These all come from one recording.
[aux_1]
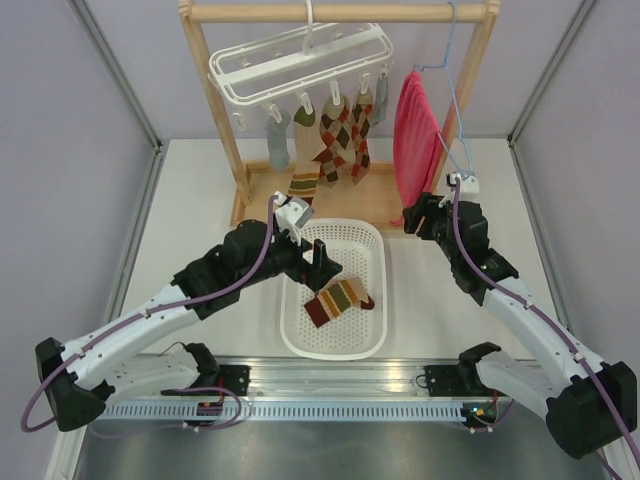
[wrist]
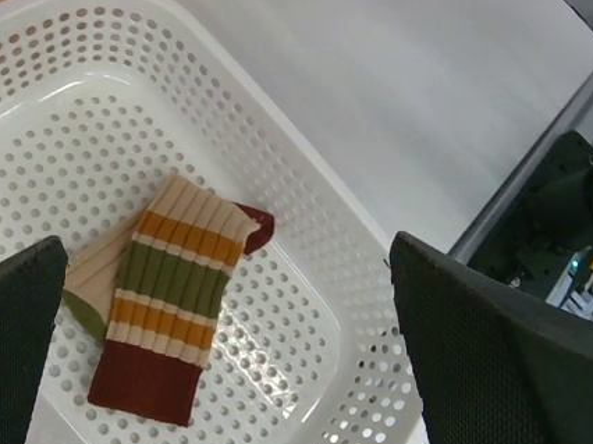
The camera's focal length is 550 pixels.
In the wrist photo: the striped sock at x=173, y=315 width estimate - 0.073 metres
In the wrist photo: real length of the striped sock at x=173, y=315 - 0.153 metres
